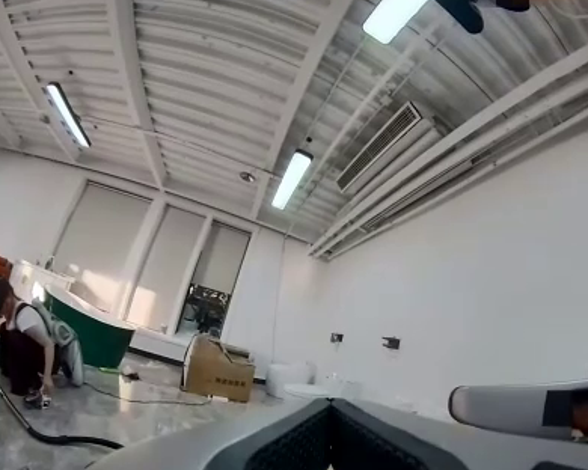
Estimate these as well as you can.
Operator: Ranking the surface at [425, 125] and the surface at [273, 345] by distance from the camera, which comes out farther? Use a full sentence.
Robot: Of the surface at [425, 125] and the surface at [273, 345], the more distant from the viewpoint is the surface at [273, 345].
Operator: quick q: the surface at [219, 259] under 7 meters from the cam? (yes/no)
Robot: yes
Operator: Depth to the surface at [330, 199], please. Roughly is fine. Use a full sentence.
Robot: From the lens, the surface at [330, 199] is about 3.4 meters away.
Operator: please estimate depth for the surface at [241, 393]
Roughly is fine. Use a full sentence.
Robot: The picture puts the surface at [241, 393] at a depth of 2.3 meters.
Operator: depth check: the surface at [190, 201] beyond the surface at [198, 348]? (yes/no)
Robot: yes
